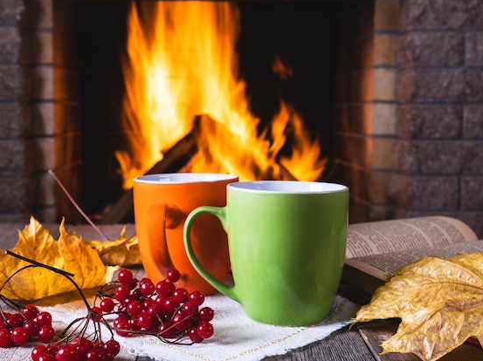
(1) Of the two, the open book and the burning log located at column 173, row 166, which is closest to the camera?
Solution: the open book
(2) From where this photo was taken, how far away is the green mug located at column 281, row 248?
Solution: 0.703 metres
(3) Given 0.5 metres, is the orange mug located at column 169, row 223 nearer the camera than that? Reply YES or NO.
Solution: NO
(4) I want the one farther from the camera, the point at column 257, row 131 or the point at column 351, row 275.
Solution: the point at column 257, row 131
